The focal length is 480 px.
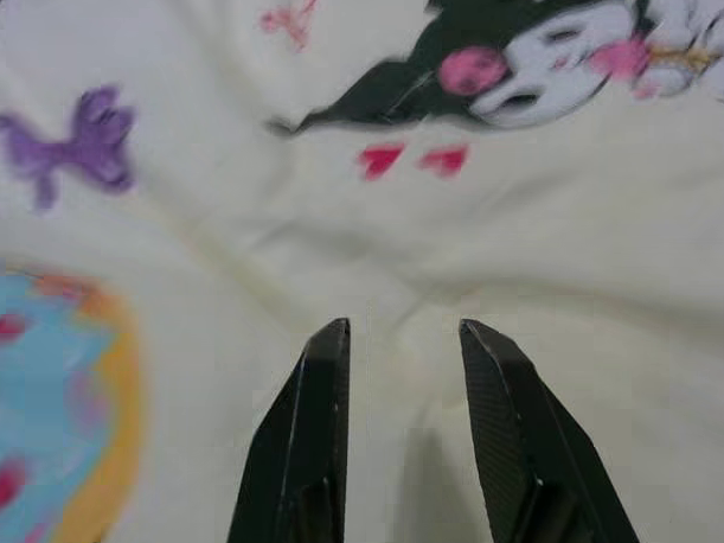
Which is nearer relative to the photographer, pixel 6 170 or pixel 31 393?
pixel 31 393

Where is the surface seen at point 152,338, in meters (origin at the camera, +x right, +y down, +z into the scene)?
(-0.078, 0.025, 0.182)

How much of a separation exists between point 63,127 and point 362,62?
186 mm

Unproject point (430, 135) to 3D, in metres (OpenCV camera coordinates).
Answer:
(0.035, -0.069, 0.250)

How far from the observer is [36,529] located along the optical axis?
142mm

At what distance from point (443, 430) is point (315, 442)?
8.7 cm

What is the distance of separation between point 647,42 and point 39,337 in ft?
1.07

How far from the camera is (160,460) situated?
0.500 ft

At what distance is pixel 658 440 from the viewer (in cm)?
13.8

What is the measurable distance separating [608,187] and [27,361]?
0.779 ft

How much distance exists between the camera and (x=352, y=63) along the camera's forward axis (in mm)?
308

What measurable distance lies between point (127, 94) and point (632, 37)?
0.30 meters

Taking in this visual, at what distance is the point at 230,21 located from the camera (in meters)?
0.35

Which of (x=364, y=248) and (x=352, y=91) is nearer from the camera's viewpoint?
(x=364, y=248)

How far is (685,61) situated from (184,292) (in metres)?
0.28

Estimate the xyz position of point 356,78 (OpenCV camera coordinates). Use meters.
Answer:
(-0.004, -0.117, 0.298)

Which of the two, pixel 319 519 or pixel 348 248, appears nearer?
pixel 319 519

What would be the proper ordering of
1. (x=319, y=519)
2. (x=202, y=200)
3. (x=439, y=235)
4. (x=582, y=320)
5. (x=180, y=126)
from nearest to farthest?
(x=319, y=519) < (x=582, y=320) < (x=439, y=235) < (x=202, y=200) < (x=180, y=126)

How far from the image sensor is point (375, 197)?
0.23 m

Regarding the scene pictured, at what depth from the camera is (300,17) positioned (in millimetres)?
351

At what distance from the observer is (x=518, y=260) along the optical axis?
190 mm

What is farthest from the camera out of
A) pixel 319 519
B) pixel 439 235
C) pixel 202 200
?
pixel 202 200

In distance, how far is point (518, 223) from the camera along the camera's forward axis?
20.2 cm
